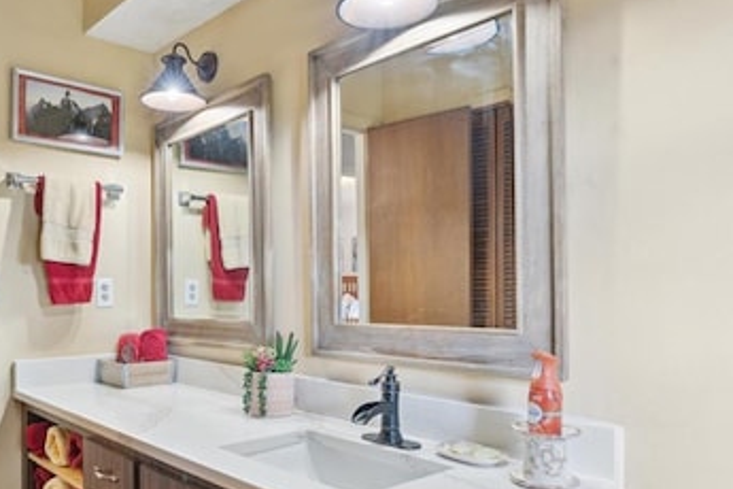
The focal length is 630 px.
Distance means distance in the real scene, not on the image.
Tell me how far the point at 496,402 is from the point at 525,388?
0.08 metres

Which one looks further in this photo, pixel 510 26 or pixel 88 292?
pixel 88 292

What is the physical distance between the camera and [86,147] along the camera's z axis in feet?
7.67

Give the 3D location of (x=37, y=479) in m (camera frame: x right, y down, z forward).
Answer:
(-1.21, 0.87, 2.09)

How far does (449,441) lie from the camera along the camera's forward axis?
151cm

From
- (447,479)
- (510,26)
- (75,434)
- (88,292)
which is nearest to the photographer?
(447,479)

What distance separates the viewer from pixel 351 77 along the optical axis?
185cm

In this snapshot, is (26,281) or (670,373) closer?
(670,373)

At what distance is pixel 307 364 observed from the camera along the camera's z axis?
74.9 inches

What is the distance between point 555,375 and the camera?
1281 millimetres

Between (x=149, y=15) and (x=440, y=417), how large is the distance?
175cm

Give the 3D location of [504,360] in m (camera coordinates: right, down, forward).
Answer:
(0.30, 0.27, 1.48)

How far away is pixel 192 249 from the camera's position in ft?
7.71

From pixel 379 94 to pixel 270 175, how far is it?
481 millimetres

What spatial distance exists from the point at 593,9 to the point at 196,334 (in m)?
1.60

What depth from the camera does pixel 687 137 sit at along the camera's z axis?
130cm

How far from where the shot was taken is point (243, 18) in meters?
2.20

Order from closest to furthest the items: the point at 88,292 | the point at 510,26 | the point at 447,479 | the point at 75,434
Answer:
1. the point at 447,479
2. the point at 510,26
3. the point at 75,434
4. the point at 88,292

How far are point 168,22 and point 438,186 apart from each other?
4.37ft

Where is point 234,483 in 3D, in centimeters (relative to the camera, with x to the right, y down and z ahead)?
(-26, 47, 116)

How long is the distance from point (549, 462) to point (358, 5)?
1.07 meters

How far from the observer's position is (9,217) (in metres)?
2.12

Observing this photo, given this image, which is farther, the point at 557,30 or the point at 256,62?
the point at 256,62
